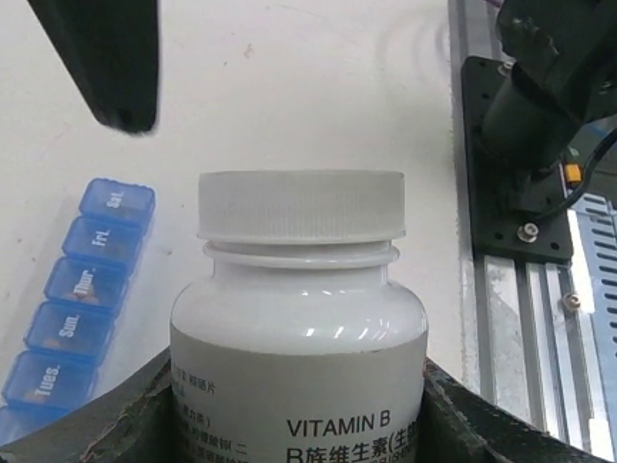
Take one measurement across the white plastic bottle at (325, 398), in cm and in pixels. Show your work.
True size ≈ 4.5 cm
Edges: (174, 398), (421, 398)
Size in the image = 421 - 174 = 247 px
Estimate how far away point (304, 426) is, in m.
0.090
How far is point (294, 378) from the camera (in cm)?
8.9
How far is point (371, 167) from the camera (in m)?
0.398
